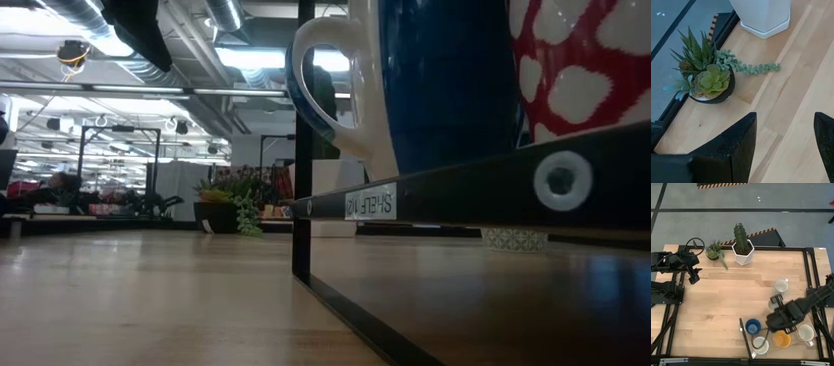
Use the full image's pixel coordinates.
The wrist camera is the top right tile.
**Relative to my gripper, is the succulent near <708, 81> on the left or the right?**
left

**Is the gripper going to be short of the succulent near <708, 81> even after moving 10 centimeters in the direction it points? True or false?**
True

